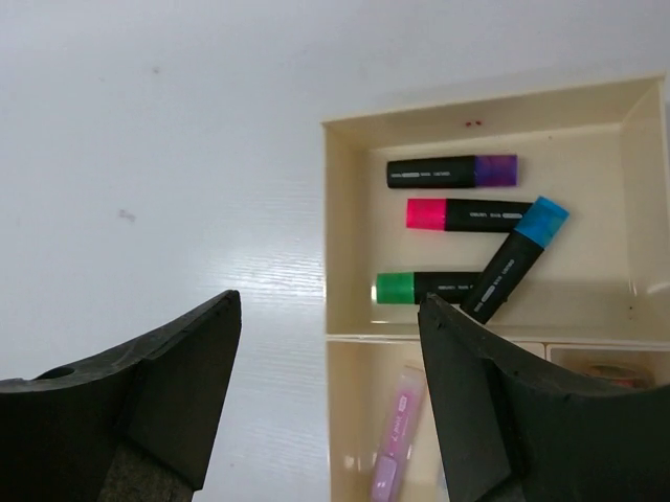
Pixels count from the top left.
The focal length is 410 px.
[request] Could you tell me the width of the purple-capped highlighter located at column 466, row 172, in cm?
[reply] 2.5
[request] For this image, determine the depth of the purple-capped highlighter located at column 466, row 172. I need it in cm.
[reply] 33.2
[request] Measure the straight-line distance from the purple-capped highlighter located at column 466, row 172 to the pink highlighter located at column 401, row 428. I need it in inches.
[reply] 8.7
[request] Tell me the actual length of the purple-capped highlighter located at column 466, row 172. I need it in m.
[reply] 0.105
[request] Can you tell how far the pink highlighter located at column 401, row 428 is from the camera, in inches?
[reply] 13.7
